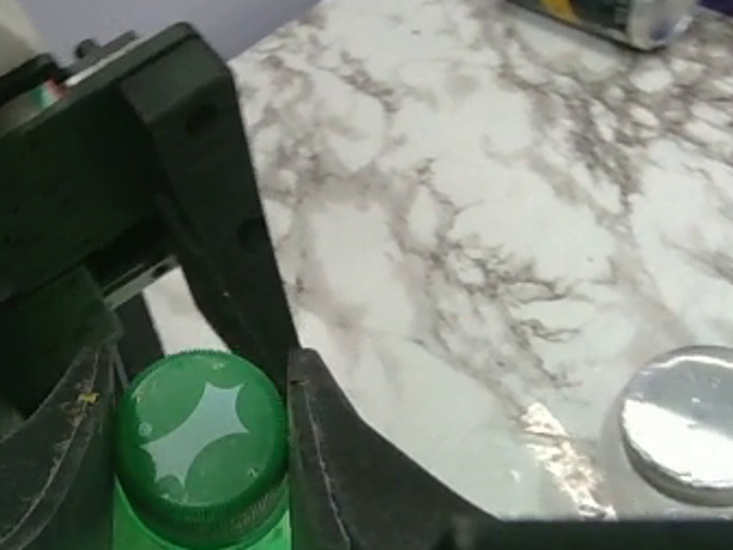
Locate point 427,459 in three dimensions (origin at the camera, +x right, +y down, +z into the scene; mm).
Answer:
(30, 96, 457)

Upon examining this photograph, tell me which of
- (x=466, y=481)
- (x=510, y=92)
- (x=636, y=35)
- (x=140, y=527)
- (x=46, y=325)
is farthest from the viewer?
(x=510, y=92)

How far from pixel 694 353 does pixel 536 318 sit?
18.2cm

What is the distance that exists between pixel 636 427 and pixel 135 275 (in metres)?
0.172

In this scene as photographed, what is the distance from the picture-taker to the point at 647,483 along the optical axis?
29.4 cm

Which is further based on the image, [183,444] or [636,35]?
[636,35]

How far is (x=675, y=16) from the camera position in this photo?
1.817 feet

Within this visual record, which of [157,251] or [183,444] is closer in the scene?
[183,444]

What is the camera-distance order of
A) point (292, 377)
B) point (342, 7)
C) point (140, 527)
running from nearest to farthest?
1. point (292, 377)
2. point (140, 527)
3. point (342, 7)

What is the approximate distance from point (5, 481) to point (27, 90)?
0.336 ft

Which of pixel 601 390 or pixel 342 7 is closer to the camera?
pixel 601 390

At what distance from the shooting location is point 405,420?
47.5cm

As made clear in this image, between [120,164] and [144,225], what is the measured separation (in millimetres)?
42

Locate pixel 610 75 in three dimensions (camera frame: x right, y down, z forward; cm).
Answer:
(15.6, -13.0, 57.5)

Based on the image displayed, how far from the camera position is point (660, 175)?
20.25 inches

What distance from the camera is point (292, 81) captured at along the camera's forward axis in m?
0.695

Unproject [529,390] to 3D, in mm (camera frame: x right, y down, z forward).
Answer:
(83, 60, 462)

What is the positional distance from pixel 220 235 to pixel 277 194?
1.437ft

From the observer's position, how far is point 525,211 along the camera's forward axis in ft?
1.745

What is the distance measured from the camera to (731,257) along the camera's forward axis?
46.8 cm

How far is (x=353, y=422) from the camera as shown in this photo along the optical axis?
0.349 feet

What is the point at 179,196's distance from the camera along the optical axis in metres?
0.174

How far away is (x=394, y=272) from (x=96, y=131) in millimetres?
378
